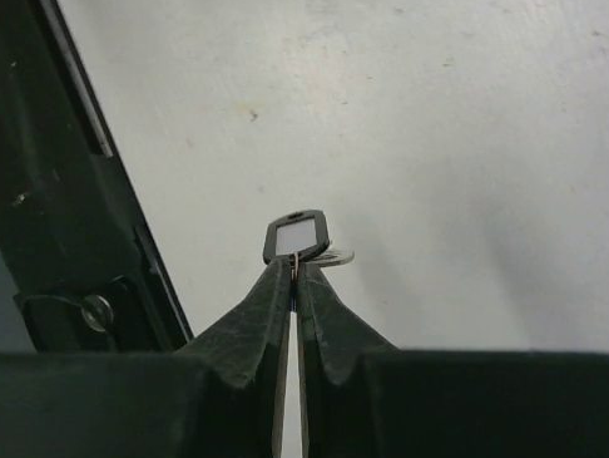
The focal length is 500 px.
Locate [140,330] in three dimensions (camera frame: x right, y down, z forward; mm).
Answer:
(-120, 74, 362)

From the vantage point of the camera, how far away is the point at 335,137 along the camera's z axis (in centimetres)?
28.3

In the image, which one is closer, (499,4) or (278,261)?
(278,261)

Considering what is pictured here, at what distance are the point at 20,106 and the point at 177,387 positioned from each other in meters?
0.397

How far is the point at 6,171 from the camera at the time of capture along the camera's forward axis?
1.249 feet

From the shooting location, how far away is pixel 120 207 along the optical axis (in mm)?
355

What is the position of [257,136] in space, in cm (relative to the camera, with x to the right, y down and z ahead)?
(-2.9, -5.7, 30.0)

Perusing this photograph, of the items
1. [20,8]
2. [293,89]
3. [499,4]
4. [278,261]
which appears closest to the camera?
[278,261]

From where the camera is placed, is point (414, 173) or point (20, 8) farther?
point (20, 8)

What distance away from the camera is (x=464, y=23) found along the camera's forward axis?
24.5cm

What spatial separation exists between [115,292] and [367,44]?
0.808ft

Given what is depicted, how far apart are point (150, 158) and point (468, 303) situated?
0.222 m

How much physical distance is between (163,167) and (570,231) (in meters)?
0.248

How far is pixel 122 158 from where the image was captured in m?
0.339

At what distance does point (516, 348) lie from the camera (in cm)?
27.9

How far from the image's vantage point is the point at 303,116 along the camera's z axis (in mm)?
286

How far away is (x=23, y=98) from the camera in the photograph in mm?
357

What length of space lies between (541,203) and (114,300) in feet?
0.957

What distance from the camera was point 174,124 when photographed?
12.54 inches

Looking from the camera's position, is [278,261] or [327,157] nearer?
[278,261]

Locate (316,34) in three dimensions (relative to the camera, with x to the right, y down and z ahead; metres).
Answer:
(0.007, -0.109, 0.272)

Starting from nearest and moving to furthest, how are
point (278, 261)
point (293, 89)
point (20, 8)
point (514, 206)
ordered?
point (278, 261), point (514, 206), point (293, 89), point (20, 8)

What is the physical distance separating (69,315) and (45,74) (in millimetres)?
182
